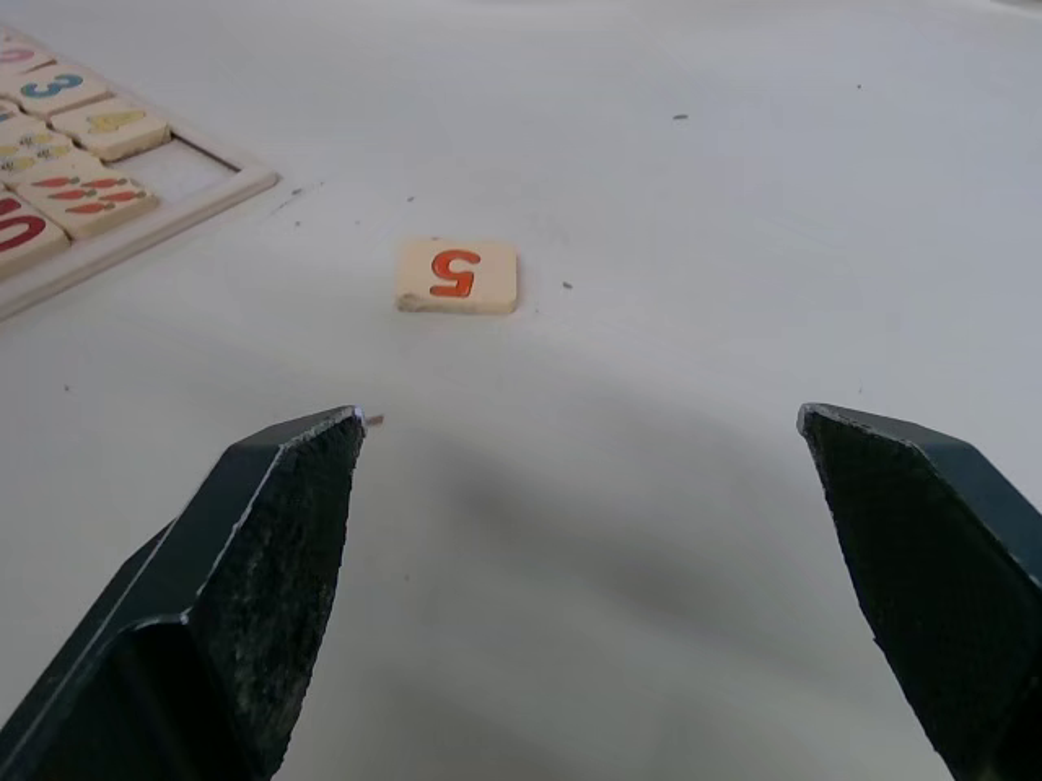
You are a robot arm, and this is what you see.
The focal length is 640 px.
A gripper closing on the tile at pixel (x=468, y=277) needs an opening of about 3.4 cm.
